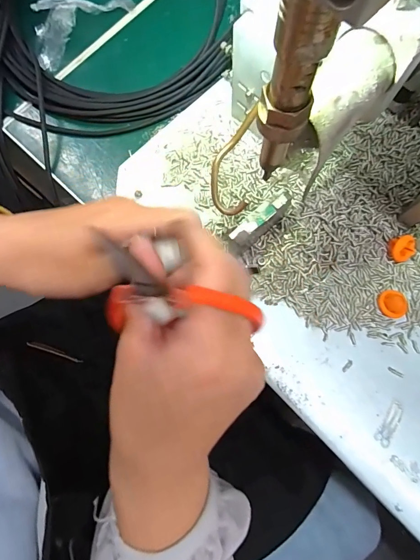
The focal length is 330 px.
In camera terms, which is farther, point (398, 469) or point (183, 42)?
point (183, 42)

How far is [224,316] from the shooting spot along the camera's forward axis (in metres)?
0.139

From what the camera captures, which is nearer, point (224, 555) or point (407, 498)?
point (224, 555)

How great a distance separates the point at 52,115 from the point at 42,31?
0.285 ft

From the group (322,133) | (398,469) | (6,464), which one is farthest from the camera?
(398,469)

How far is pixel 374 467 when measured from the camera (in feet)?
0.734

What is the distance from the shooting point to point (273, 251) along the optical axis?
248 mm

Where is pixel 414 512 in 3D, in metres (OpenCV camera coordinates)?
(0.130, 0.147, 0.218)

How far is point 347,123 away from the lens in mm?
147

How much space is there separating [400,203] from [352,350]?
11.8cm

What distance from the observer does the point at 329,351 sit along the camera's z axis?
0.240 m

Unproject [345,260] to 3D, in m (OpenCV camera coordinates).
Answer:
(0.101, -0.015, 0.249)

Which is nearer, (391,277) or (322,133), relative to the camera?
(322,133)

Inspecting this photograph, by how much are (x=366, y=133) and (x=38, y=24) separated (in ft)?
1.027

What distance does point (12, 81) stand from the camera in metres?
0.298

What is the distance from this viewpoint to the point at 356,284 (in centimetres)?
24.7

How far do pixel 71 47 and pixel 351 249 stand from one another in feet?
1.026

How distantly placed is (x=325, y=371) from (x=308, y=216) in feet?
0.371

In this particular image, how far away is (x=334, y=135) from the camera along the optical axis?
0.149 metres

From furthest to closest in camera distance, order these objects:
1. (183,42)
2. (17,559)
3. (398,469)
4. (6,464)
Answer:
(183,42), (398,469), (6,464), (17,559)

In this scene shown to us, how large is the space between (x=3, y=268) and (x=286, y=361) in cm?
18.7

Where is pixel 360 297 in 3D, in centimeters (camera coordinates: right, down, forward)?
(11.0, 1.3, 24.5)

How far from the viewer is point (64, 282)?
176 millimetres
